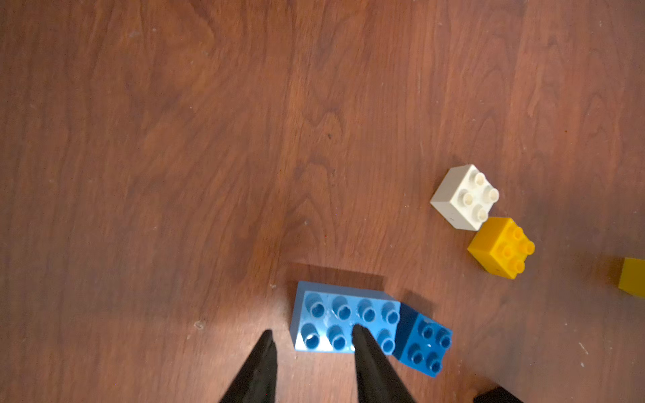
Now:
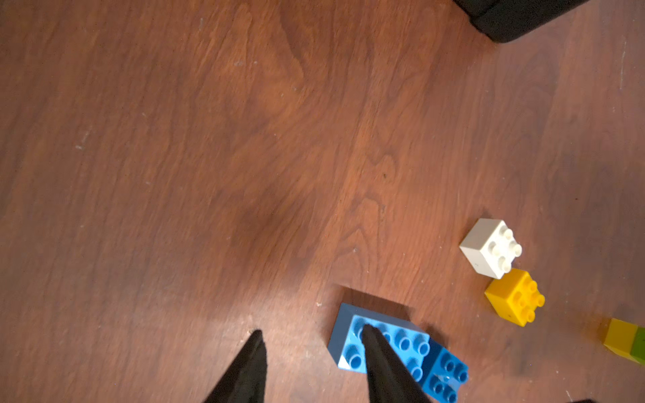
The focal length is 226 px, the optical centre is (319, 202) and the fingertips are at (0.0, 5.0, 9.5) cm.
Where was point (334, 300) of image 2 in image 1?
[290, 279]
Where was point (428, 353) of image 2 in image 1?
[399, 321]
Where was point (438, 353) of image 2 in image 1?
[415, 321]
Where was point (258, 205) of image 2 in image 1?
[183, 187]
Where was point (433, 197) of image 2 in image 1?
[391, 151]
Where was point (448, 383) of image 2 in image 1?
[433, 351]
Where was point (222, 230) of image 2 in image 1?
[146, 220]
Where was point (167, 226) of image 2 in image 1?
[82, 224]
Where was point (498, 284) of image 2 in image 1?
[480, 236]
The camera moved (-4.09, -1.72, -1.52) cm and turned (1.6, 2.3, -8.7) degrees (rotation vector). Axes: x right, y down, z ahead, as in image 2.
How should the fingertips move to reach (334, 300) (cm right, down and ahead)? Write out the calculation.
Match in image 1: (290, 279)
Lens distortion: small
With the camera's turn undone = (290, 279) rotated by (-1.6, -2.3, 8.7) degrees = (268, 281)
Shift in x = 268 - 334 = -66 px
Pixels from centre = 268 - 319 = -51 px
Depth = (focal length · move right - pixels from centre · move ahead) / shift = (226 · (-4.09) - (-51) · (-1.52)) / (-66) = (-924.34 - 77.52) / (-66) = -1001.86 / (-66) = 15.2 cm
Right of the camera ≈ 1.0 cm
Down from the camera ≈ 6.2 cm
Offset = (right, down, depth) - fingertips = (1.0, 6.2, 15.2) - (0.0, 5.0, 9.5) = (1.0, 1.2, 5.7) cm
Between the fingers? no
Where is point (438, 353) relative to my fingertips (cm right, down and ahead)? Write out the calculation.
Match in image 1: (415, 321)
Lens distortion: small
With the camera's turn undone = (415, 321) rotated by (-1.6, -2.3, 8.7) degrees = (386, 340)
Shift in x = 386 - 438 = -52 px
Pixels from centre = 386 - 319 = 67 px
Depth = (focal length · move right - pixels from centre · move ahead) / shift = (226 · (-4.09) - 67 · (-1.52)) / (-52) = (-924.34 - (-101.84)) / (-52) = -822.5 / (-52) = 15.8 cm
Right of the camera ≈ 8.4 cm
Down from the camera ≈ 9.9 cm
Offset = (right, down, depth) - fingertips = (8.4, 9.9, 15.8) - (0.0, 5.0, 9.5) = (8.4, 4.9, 6.3) cm
Between the fingers? no
